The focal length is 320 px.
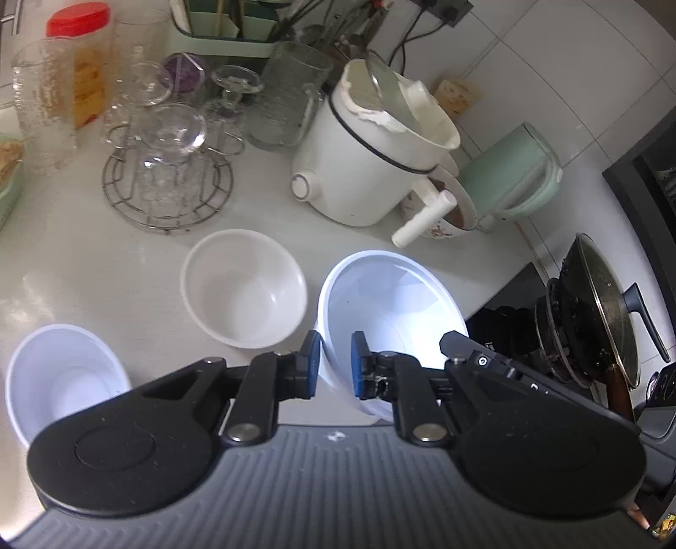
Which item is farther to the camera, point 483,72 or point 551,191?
point 483,72

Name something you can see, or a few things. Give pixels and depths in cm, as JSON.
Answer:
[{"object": "mint kettle", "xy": [520, 173], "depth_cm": 55.2}, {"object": "pale blue-white bowl", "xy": [393, 304], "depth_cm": 23.0}, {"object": "white electric pot", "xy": [372, 156], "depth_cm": 34.6}, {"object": "white bowl", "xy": [243, 287], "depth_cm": 33.2}, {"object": "wok", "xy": [600, 308], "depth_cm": 36.5}]

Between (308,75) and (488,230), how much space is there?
0.520m

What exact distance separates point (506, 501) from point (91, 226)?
0.385 metres

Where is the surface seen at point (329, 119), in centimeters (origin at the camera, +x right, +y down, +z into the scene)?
(-1.0, -17.4, 35.2)

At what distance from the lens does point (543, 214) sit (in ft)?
2.527

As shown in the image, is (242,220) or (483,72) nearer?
(242,220)

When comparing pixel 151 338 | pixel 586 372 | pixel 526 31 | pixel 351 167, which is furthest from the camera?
pixel 526 31

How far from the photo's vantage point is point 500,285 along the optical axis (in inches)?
23.69

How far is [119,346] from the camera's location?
9.25 inches

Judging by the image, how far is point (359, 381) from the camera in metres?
0.106

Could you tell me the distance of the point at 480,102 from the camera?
81.7cm

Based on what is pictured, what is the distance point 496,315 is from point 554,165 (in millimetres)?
311

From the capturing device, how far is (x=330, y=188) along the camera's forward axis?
40.1 centimetres

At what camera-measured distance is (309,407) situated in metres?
0.299

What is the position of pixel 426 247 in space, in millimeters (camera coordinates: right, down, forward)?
(149, -31, 529)

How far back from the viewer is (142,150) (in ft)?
0.791

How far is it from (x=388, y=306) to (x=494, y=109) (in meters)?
0.868
